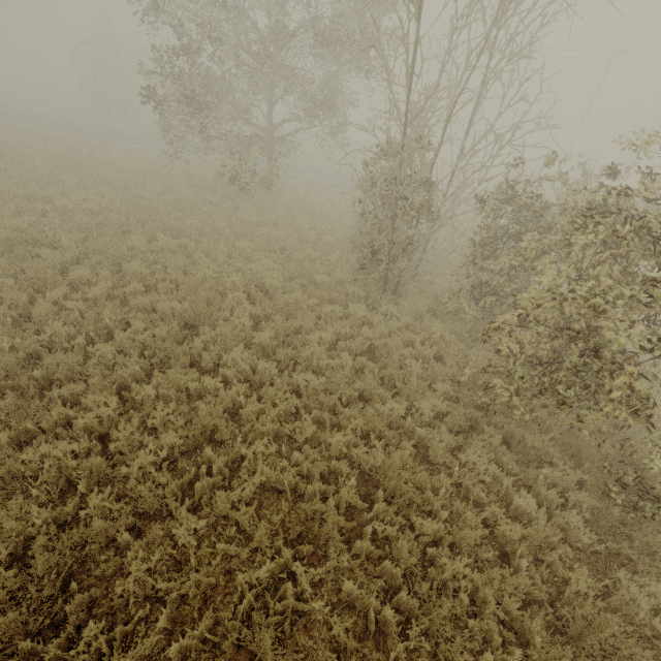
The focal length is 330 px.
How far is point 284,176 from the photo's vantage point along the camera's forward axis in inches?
915

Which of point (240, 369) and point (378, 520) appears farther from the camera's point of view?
point (240, 369)

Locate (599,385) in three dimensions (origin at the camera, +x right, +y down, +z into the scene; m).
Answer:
(4.24, 0.87, 5.21)

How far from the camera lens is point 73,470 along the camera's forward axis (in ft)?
14.8

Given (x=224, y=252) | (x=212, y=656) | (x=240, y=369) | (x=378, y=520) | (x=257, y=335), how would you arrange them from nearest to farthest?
(x=212, y=656), (x=378, y=520), (x=240, y=369), (x=257, y=335), (x=224, y=252)

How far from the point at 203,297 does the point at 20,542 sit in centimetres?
549

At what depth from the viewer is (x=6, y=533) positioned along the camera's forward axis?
3682mm

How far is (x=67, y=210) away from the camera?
11875 mm

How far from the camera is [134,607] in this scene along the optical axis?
369cm

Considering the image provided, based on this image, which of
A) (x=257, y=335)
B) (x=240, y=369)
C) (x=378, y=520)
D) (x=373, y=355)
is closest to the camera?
(x=378, y=520)

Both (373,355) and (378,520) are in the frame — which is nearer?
(378,520)

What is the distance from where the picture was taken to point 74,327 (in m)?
6.96

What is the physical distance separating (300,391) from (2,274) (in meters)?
7.87

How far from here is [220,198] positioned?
1534 centimetres

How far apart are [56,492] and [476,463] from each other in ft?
20.4

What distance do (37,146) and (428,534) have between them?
2652 centimetres

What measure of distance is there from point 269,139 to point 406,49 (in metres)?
11.8

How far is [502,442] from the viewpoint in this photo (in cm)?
655

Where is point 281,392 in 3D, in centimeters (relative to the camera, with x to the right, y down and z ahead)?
(-89, 114, 602)

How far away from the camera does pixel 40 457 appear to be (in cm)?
473

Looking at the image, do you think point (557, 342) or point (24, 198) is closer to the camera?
point (557, 342)

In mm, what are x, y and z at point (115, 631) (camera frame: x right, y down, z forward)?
(-2147, 3001, 3295)

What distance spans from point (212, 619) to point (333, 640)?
1371 mm
